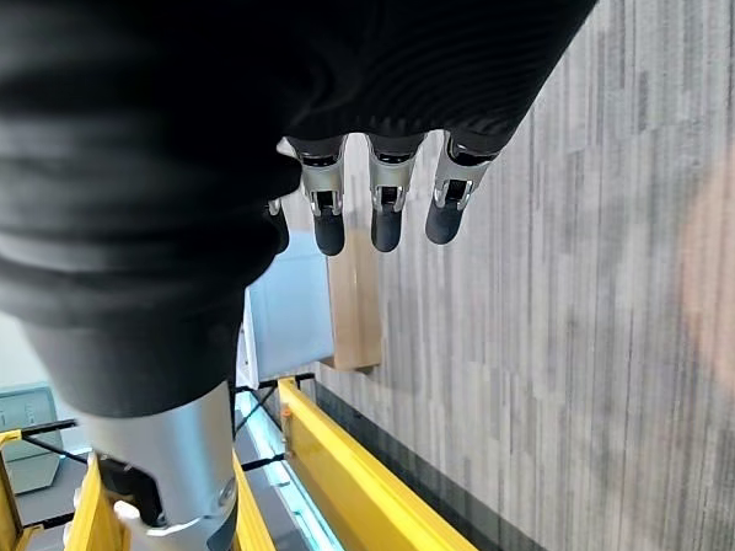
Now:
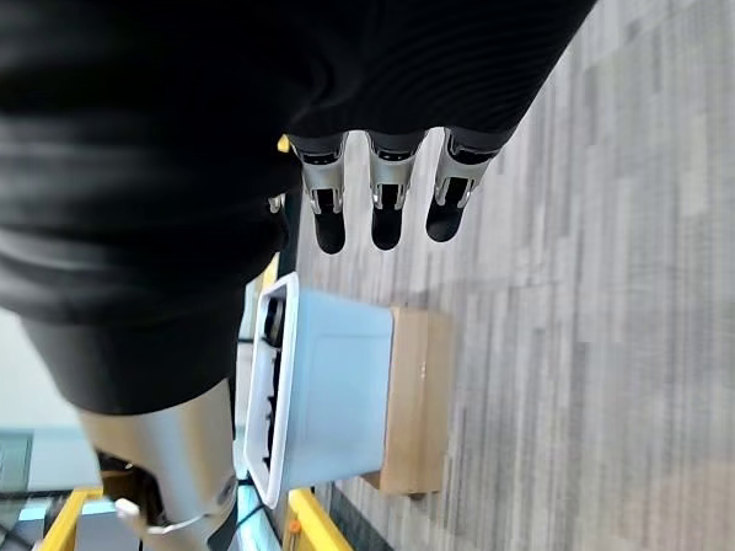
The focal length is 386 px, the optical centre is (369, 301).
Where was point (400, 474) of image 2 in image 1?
[348, 355]
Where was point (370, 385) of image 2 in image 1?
[316, 294]
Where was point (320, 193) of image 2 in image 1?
on the gripper
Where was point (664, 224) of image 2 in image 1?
hidden
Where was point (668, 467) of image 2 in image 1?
[491, 313]
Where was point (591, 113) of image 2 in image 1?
hidden
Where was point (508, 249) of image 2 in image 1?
hidden
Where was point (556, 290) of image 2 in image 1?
hidden
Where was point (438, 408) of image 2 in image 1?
[371, 304]
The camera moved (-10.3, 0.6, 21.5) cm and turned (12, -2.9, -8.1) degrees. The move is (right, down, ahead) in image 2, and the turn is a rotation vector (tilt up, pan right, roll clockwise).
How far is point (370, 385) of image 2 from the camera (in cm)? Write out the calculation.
Same point in image 1: (316, 294)
Lens distortion: small
Without the rotation = (316, 294) rotated by (-12, 2.9, 8.1) degrees = (331, 369)
Disparity in x = 331 - 370 = -39 px
Pixels from centre = 331 - 369 = -38 px
Depth = (focal length * move right - pixels from centre * move ahead) / disparity = (386 * (-10.3) - (-38) * 21.5) / (-39) = (-3975.8 - (-817)) / (-39) = -3158.8 / (-39) = 81.0 cm
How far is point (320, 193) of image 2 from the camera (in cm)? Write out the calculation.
Same point in image 1: it moves with the camera, so can't triangulate
Depth by eye ≈ 15.0 cm
